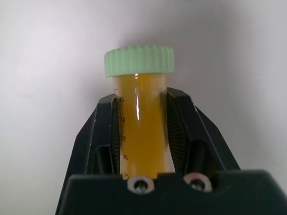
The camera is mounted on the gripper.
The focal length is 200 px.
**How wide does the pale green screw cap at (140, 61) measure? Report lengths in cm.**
1.2 cm

